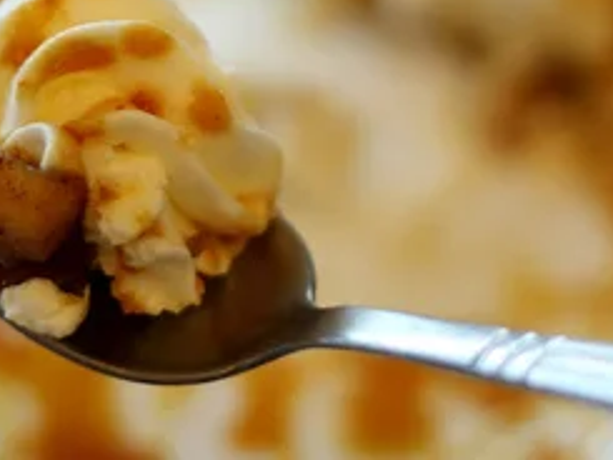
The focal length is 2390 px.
Query: How long would a straight line from the spoon bowl at column 206, row 328 to the food on spoon at column 83, row 143 be? Use a full sentence.
Result: The food on spoon at column 83, row 143 lies at a distance from the spoon bowl at column 206, row 328 of about 2.6 centimeters.
